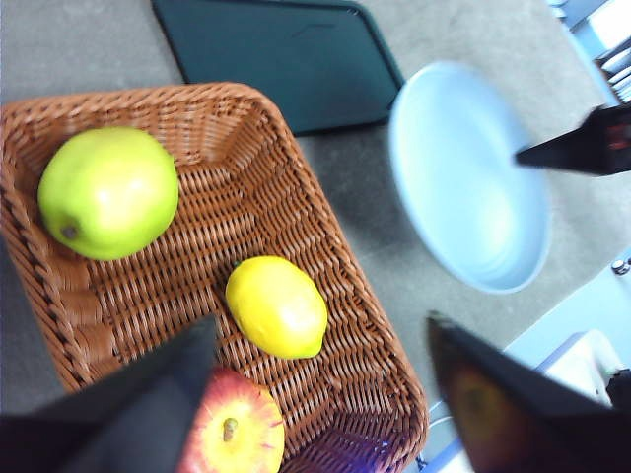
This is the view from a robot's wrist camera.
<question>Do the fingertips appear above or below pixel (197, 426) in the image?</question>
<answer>above</answer>
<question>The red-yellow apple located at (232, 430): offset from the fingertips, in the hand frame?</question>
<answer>left: 0.046 m, down: 0.100 m, forward: 0.064 m</answer>
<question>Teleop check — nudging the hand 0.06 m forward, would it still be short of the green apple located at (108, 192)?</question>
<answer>yes</answer>
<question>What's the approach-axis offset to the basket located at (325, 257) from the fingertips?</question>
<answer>approx. 0.191 m</answer>
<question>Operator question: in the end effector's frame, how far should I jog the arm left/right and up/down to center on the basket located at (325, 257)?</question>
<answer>right: 0.002 m, down: 0.059 m</answer>
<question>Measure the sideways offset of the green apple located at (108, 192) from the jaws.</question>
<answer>left: 0.115 m</answer>
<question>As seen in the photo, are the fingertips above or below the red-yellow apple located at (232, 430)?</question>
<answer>above</answer>
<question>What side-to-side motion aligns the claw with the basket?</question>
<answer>right: 0.002 m</answer>
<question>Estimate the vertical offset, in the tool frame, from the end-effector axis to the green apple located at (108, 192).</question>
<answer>up: 0.009 m</answer>
